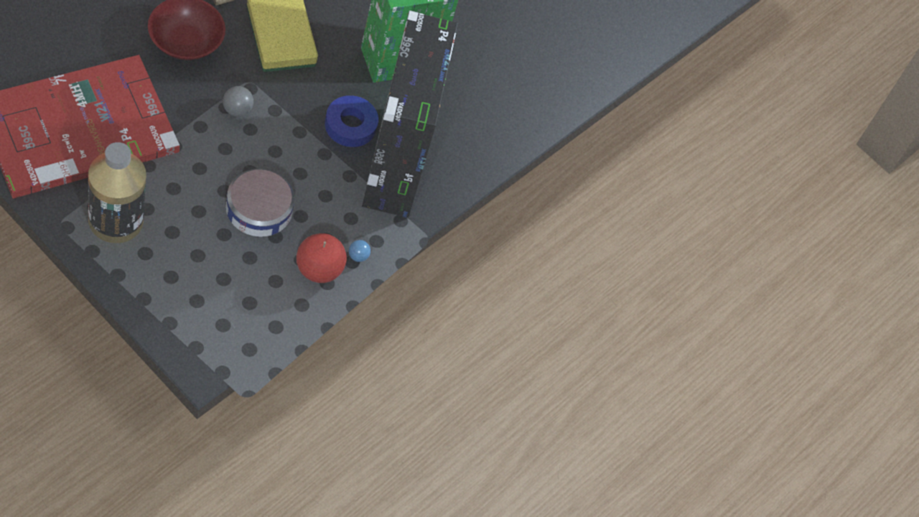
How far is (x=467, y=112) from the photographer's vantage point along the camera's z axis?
2464 mm

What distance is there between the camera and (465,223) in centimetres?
325.6

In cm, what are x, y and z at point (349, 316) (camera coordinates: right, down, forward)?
(-18.9, 9.9, 312.0)

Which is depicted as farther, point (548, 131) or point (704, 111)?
point (704, 111)

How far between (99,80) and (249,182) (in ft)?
0.825

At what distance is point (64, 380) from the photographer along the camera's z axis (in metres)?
2.966

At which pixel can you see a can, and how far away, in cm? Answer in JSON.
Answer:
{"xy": [260, 202], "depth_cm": 229.3}

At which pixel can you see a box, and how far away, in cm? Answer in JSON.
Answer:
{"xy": [410, 113], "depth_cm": 218.1}

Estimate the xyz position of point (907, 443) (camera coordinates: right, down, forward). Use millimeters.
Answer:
(786, 324, 3190)

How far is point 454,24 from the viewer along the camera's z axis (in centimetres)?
226.1

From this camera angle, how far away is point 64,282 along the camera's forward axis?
3056 millimetres

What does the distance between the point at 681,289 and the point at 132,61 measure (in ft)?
4.093

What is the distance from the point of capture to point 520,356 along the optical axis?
10.301 feet

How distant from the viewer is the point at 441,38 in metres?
2.247

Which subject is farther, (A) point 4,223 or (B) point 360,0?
(A) point 4,223

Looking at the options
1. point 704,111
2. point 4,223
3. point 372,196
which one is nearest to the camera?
point 372,196

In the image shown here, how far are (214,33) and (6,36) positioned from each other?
272 millimetres

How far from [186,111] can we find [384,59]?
27.0 cm

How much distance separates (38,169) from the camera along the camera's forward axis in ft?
7.488
